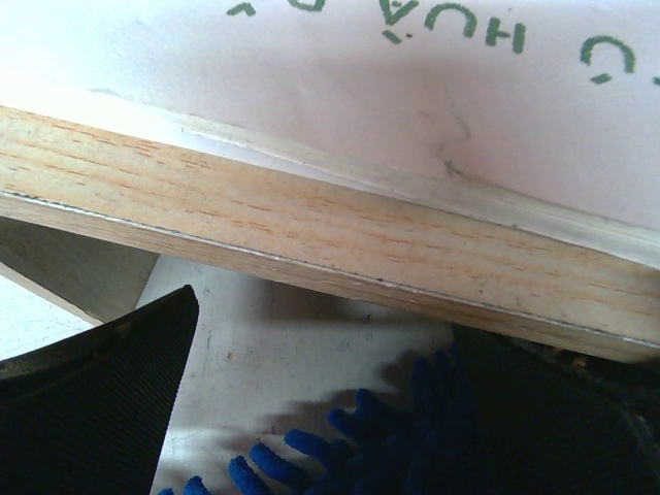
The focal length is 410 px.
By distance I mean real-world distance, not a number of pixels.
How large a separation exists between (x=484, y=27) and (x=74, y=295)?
5.73 inches

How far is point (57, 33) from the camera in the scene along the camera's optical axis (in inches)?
2.62

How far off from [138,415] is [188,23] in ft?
0.30

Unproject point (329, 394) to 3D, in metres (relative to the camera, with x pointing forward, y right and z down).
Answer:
(0.173, 0.000, 0.060)

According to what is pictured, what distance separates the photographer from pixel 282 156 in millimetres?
61

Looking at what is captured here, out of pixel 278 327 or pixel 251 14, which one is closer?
pixel 251 14

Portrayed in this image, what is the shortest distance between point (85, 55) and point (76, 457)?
7.4 centimetres

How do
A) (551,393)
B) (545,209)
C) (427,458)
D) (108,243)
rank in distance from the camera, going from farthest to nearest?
(108,243), (427,458), (551,393), (545,209)

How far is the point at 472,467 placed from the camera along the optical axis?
12.7 cm

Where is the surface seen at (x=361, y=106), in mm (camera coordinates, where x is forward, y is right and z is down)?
(61, 5, -22)

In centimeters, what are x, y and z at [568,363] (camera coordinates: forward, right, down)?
(8.3, 4.9, 2.3)

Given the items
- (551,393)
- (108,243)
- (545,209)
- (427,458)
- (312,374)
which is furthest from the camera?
(312,374)

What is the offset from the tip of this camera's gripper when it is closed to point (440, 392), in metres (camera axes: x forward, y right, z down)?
(0.004, 0.044, 0.035)

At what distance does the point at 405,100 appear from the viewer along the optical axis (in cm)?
6.1

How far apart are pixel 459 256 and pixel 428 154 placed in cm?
1.6

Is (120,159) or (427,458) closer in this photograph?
(120,159)

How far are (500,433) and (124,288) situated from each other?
15.0 centimetres

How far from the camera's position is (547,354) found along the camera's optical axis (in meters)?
0.09

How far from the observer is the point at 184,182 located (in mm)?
68

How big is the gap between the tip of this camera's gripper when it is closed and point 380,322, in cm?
4.8

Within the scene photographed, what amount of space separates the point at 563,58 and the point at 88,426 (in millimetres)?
110

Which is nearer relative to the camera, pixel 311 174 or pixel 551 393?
pixel 311 174

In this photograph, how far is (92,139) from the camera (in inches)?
2.75

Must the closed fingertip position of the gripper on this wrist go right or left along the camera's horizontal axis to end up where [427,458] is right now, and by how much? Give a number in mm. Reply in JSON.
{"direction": "right", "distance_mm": 33}

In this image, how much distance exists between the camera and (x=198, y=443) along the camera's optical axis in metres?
0.16

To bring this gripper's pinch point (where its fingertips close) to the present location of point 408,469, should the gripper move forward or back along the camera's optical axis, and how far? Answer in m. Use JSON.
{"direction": "back", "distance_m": 0.022}

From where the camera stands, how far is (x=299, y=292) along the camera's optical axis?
19.1 cm
